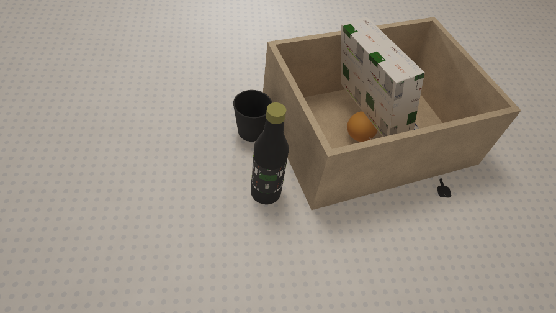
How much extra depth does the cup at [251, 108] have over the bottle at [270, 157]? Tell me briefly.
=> by 8.1 inches
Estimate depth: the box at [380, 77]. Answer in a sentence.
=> Its depth is about 30.1 inches.
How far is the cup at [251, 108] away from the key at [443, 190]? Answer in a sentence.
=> They're about 17.2 inches apart.
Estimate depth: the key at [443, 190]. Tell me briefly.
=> Approximately 34.1 inches.
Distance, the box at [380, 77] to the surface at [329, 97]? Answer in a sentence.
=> The distance is about 9.7 inches.
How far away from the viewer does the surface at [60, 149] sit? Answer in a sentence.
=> The surface at [60, 149] sits about 33.2 inches away.
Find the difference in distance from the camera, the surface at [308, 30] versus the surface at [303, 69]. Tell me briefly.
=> By about 9.4 inches.
